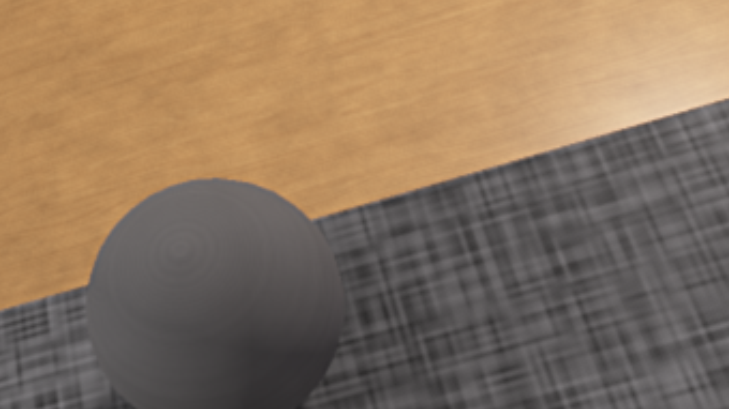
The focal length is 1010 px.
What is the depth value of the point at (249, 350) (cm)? It's about 19.6 centimetres away.
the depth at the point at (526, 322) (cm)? Approximately 24.1 centimetres.
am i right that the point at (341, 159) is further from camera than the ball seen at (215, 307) Yep
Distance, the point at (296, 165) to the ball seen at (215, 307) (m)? It's about 1.021 metres.
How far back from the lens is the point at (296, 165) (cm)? I'd estimate 121.1 centimetres.
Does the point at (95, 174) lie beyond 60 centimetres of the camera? Yep
